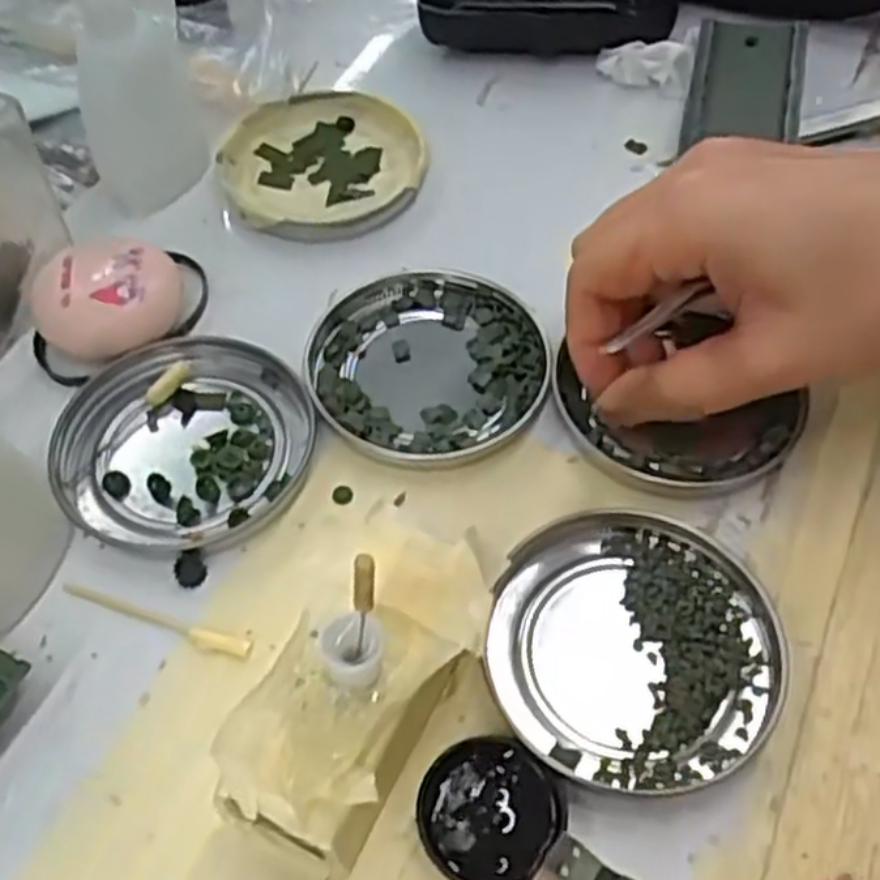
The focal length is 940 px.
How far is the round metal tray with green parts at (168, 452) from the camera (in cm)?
29.4
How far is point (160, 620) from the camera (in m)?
0.260
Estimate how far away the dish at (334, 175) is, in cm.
36.9
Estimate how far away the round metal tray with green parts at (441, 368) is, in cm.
31.2
